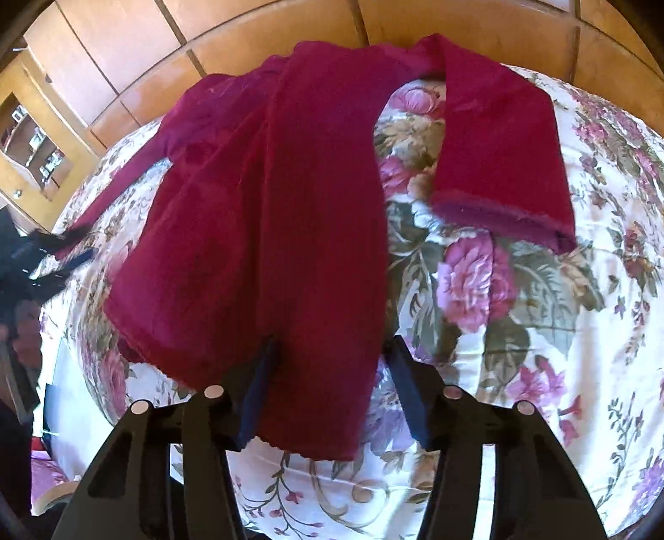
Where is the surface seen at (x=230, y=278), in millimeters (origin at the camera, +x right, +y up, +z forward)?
(-56, -5, 138)

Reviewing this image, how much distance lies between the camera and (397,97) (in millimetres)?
226

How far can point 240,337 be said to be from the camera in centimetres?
12.7

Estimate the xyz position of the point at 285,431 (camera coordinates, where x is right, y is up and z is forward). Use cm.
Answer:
(-2.2, -7.8, 10.7)

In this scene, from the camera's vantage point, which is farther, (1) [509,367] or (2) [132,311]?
(2) [132,311]

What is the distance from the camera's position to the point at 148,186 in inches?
12.01

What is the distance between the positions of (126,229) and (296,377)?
32.2cm

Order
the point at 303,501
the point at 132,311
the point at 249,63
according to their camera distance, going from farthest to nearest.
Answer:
the point at 249,63 → the point at 132,311 → the point at 303,501

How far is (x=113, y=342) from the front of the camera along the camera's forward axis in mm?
187

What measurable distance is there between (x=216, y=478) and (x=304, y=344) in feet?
0.264

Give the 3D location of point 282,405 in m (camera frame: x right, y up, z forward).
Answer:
(-0.024, -0.064, 0.112)

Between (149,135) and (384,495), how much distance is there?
0.699 m

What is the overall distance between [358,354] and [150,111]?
0.902m

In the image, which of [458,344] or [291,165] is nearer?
[458,344]

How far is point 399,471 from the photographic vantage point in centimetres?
10.0

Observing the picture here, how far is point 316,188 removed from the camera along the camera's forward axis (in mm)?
146

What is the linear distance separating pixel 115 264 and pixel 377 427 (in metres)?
0.329

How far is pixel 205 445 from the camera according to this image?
0.050 meters

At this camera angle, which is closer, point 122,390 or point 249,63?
point 122,390

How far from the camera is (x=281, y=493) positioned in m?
0.106

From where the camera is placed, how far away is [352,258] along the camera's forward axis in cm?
13.2

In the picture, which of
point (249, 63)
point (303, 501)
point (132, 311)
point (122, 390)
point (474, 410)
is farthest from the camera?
point (249, 63)

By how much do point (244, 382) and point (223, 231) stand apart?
104 mm
